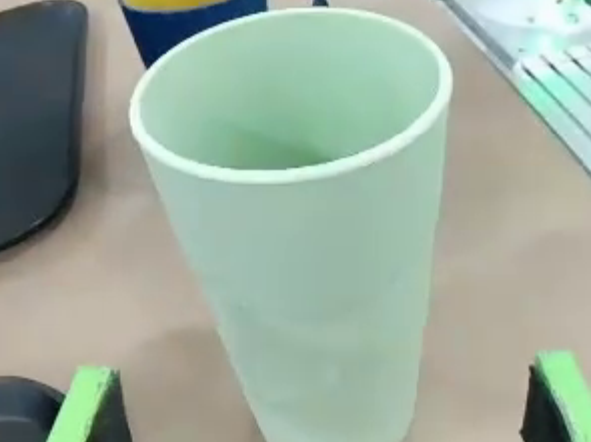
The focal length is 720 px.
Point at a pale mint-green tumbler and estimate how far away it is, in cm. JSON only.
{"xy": [289, 127], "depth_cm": 24.3}
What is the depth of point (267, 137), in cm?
24.3
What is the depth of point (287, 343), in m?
0.206
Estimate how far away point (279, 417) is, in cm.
24.5
